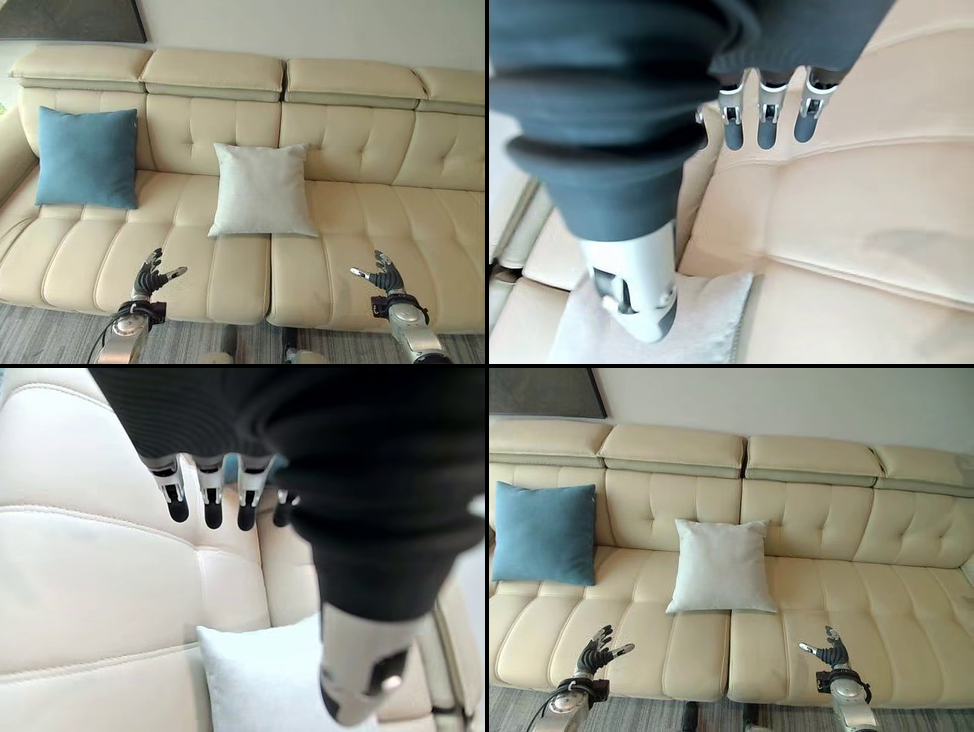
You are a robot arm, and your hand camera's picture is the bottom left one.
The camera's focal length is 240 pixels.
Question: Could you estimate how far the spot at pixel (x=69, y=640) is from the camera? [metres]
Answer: 0.250 m

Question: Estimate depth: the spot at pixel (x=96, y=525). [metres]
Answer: 0.290 m

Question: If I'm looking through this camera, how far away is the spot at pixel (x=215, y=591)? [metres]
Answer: 0.439 m

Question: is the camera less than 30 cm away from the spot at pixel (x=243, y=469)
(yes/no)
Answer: yes

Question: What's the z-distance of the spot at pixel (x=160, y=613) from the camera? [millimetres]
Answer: 336 mm

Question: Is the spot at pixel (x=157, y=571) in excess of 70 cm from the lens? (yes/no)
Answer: no

